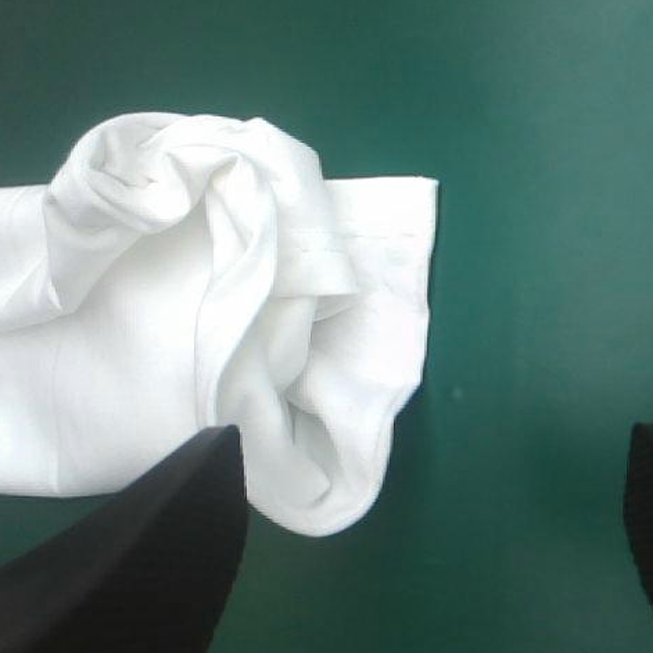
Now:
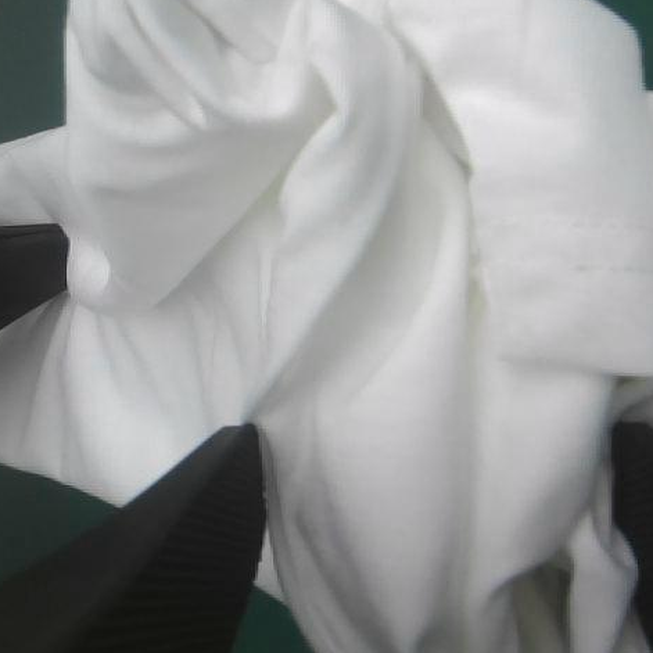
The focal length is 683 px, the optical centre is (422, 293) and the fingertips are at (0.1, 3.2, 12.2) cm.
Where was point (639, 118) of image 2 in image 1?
[323, 190]
